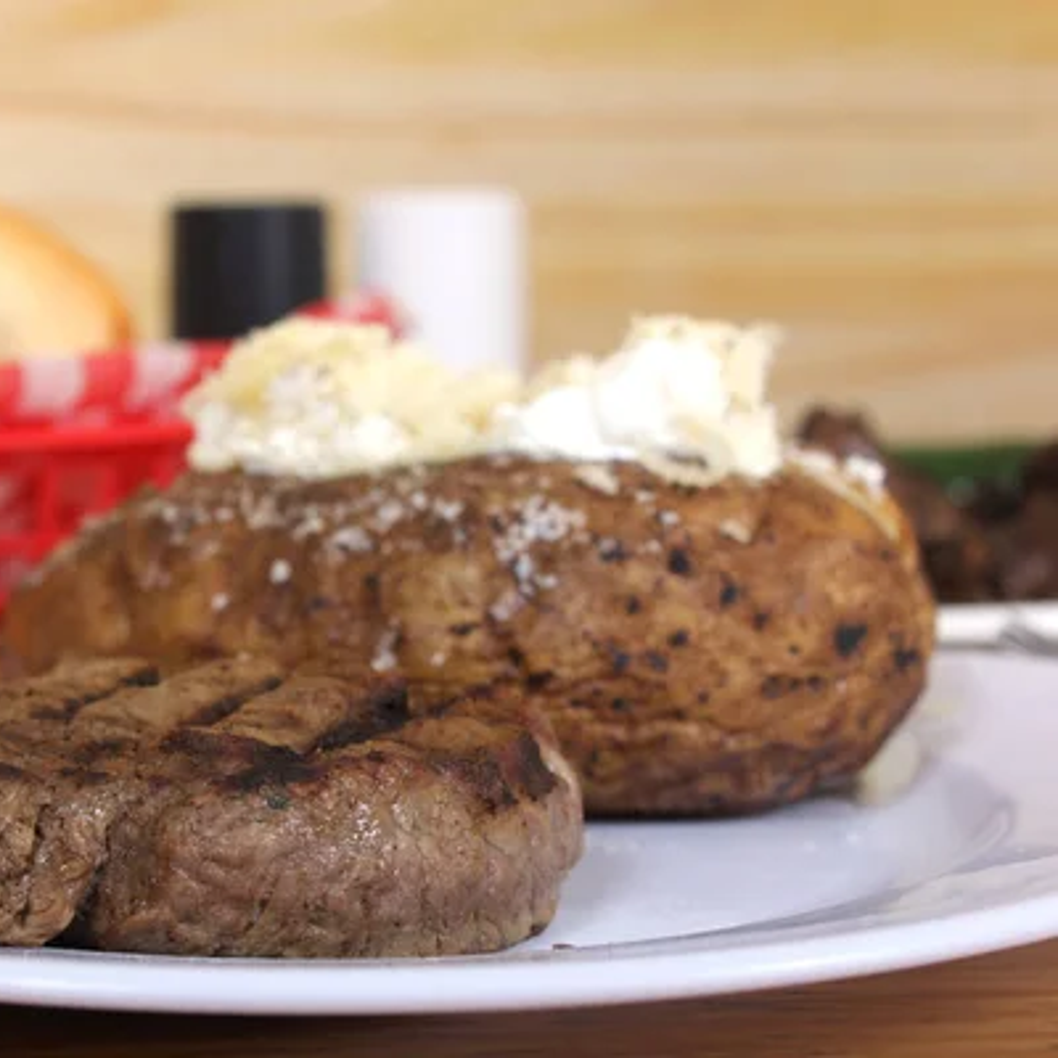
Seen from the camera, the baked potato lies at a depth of 49.7 centimetres.
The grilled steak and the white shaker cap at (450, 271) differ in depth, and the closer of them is the grilled steak.
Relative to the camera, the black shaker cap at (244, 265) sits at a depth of 75.5 centimetres.
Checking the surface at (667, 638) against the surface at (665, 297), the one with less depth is the surface at (667, 638).
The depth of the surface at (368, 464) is 51.5 centimetres.
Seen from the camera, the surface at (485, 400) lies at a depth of 51.9 centimetres.
